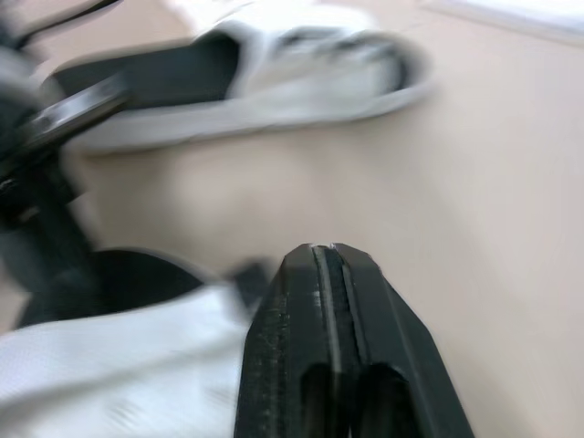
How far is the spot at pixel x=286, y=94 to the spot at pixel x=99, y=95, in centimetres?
11 centimetres
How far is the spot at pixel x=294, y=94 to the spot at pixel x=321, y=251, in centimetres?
16 centimetres
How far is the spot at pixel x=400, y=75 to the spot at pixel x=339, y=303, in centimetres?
23 centimetres
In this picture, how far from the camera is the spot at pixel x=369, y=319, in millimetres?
62 millimetres
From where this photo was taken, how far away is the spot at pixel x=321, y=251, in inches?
3 inches
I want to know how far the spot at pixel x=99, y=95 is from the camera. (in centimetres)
14 centimetres
